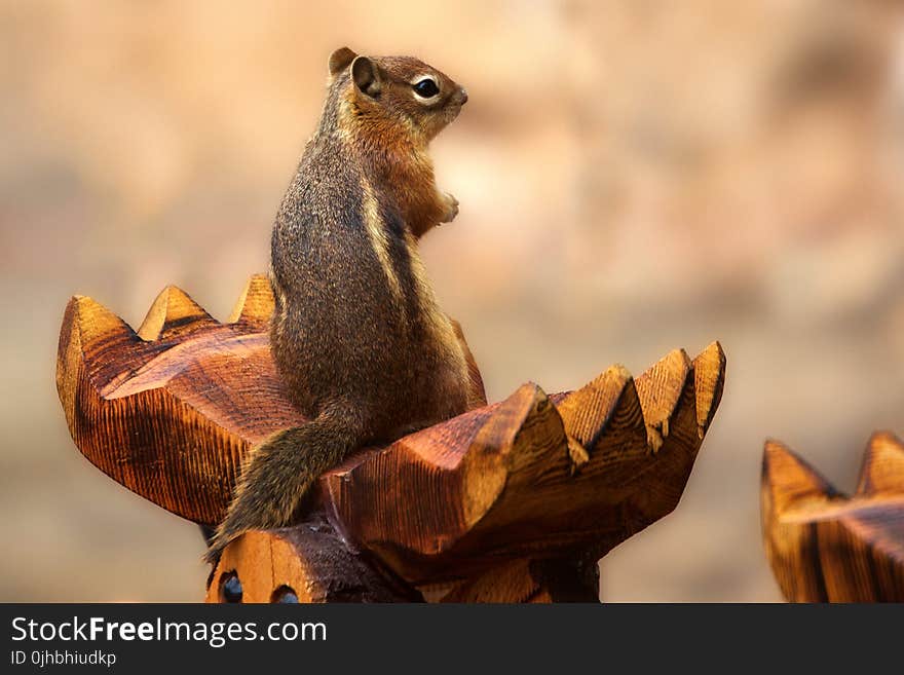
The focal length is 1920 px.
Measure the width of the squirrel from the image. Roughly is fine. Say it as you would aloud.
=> seven centimetres
